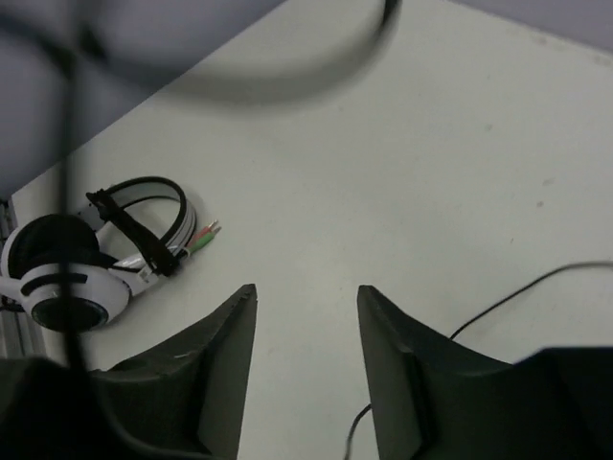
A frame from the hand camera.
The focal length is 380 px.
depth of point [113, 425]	4.8 cm
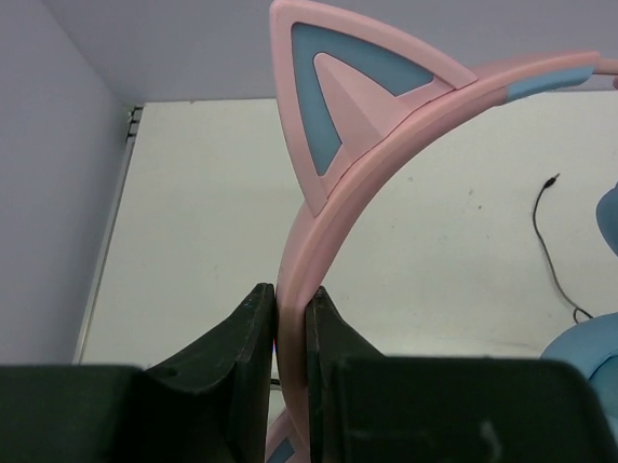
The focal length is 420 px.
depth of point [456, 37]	59.4 cm
